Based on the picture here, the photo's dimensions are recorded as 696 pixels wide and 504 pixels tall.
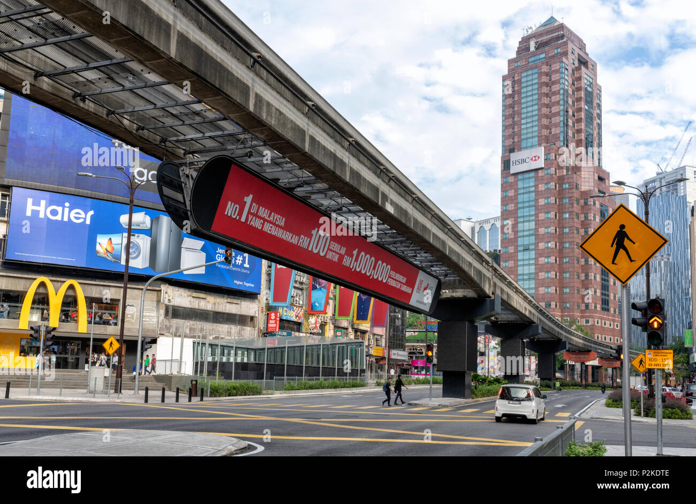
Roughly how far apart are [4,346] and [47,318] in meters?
3.94

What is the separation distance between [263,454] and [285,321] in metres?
64.3

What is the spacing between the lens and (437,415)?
93.9 ft

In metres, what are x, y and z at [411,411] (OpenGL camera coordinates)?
(3.23, -8.03, -31.41)

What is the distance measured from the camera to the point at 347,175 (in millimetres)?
17734

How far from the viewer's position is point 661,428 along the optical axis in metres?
13.2

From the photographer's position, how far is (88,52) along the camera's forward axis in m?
11.5

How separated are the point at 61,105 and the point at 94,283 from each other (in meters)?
48.5

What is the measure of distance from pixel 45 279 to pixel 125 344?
11335 millimetres

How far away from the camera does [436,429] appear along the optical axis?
21.4 m

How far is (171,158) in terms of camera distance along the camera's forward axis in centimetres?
1602

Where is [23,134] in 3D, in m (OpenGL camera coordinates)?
(-29.93, 10.81, -57.31)

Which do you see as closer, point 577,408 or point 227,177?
point 227,177

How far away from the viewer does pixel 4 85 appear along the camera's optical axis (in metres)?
11.9

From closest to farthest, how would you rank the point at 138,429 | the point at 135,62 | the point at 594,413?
the point at 135,62 < the point at 138,429 < the point at 594,413

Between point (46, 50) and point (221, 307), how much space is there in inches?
2312

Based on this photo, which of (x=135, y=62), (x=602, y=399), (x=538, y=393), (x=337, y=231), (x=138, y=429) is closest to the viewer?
(x=135, y=62)

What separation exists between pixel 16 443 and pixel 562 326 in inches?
2932

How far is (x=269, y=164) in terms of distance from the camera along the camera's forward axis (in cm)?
1700

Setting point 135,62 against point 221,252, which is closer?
point 135,62

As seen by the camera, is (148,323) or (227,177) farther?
(148,323)

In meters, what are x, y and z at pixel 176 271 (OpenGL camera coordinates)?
(-8.73, -0.98, -31.72)

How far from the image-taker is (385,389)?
35.4m
